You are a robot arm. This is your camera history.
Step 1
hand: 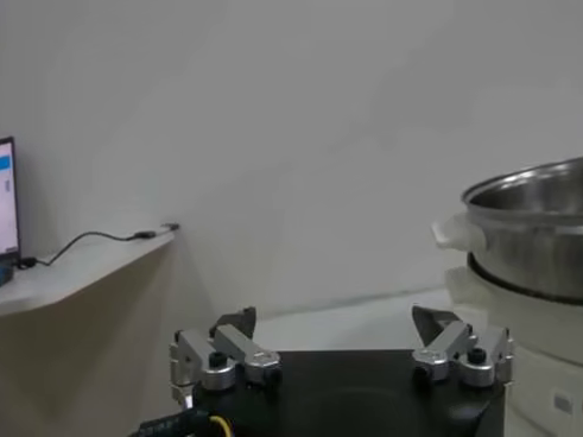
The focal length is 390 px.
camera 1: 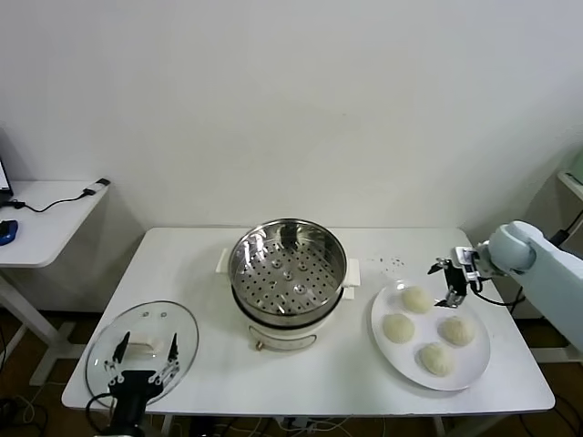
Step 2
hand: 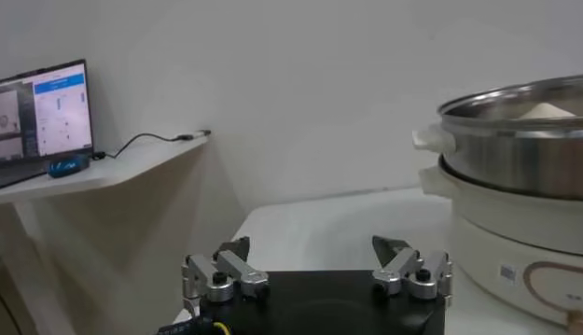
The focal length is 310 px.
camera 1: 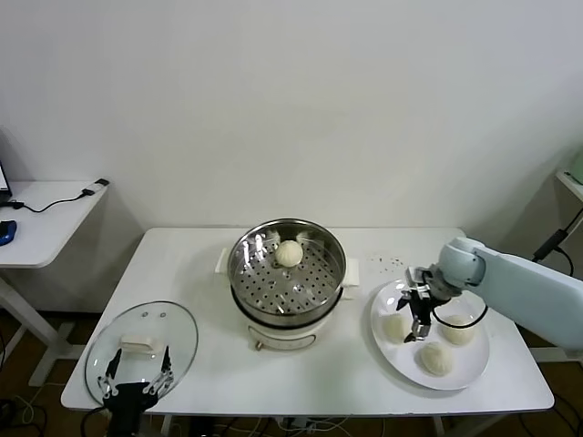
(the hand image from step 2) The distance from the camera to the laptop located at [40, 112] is 30.6 inches.
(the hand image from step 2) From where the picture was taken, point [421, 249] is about 19.3 inches away.
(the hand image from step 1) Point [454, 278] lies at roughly 15.6 inches from the camera.
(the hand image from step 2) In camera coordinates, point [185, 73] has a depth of 29.0 inches.
